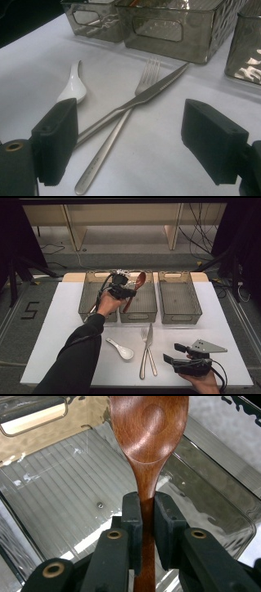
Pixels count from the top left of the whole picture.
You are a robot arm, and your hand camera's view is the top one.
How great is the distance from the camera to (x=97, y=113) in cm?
23.1

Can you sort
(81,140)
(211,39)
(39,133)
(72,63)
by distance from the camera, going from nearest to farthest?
(39,133)
(81,140)
(211,39)
(72,63)

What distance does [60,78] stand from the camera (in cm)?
30.3

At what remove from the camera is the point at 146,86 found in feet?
0.816

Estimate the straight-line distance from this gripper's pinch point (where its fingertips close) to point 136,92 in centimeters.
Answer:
13.2

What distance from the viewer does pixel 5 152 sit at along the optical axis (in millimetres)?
59

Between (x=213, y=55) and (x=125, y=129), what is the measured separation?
0.171 m

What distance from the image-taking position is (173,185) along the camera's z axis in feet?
0.520

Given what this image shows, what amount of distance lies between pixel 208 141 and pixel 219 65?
0.207 meters

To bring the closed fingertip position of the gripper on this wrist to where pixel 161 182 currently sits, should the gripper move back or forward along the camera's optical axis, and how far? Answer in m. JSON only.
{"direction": "forward", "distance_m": 0.049}

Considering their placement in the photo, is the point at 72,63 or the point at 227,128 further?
the point at 72,63

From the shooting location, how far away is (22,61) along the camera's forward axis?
0.377m

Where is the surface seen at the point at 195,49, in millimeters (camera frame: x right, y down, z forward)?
(86, -65, 246)

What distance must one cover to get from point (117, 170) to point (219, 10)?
21.2 centimetres

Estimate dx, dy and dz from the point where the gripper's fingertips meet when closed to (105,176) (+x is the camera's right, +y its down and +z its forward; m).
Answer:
(-0.023, 0.071, 0.059)

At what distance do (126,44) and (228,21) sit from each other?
0.160m

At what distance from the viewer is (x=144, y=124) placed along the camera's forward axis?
0.681 ft

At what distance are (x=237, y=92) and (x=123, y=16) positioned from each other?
0.642ft

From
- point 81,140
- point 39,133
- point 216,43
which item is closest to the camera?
point 39,133

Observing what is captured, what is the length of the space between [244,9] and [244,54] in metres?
0.045

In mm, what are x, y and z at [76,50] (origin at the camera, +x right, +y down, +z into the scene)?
(-114, -100, 364)

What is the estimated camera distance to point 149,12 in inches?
9.81

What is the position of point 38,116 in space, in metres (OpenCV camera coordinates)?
(-0.134, 0.027, 0.246)

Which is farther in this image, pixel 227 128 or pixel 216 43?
pixel 216 43

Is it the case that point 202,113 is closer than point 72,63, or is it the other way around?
point 202,113

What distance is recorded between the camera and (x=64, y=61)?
0.343 meters

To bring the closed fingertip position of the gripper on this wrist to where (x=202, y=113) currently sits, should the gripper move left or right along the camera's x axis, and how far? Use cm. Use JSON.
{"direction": "right", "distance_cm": 3.4}
